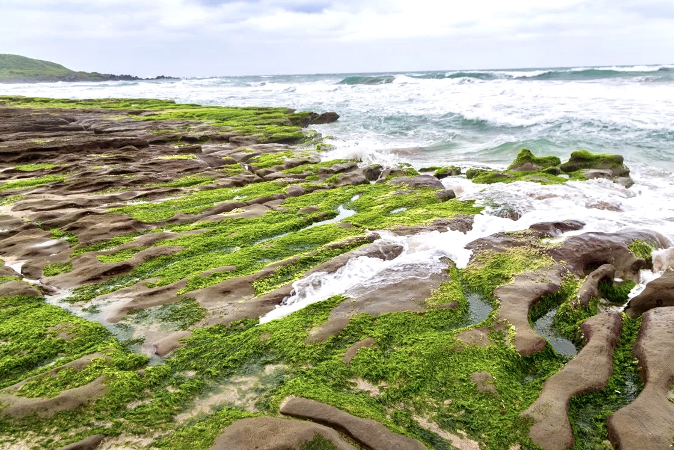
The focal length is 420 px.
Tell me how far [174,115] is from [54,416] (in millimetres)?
32513

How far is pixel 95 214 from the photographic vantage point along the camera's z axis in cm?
1089

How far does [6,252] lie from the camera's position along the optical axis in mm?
8937

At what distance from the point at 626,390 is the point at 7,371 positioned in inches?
295

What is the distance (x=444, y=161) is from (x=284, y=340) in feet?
55.0

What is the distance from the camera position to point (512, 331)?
587cm

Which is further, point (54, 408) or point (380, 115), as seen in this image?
point (380, 115)

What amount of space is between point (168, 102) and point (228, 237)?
142 feet

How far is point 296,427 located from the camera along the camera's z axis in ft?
13.7

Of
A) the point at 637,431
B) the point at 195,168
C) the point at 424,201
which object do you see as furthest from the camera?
the point at 195,168

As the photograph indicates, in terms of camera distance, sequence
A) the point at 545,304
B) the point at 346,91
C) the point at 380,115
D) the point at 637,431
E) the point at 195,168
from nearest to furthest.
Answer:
1. the point at 637,431
2. the point at 545,304
3. the point at 195,168
4. the point at 380,115
5. the point at 346,91

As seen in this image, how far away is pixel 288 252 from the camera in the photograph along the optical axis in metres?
9.05

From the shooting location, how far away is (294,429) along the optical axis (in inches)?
163

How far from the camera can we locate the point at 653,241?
9014mm

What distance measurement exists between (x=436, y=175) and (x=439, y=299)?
10.1 meters

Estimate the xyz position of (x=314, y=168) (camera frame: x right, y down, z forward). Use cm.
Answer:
(-92, -228, 1709)

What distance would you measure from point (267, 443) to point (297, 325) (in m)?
2.35

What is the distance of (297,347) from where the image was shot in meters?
5.77

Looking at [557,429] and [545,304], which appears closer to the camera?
[557,429]

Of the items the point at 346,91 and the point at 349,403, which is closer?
the point at 349,403

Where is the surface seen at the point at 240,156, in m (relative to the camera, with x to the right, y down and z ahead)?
(-4.52, -3.18, 19.87)

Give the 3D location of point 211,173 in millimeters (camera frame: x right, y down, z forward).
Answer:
(-4809, -1977, 16373)

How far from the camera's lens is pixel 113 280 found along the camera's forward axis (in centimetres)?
790
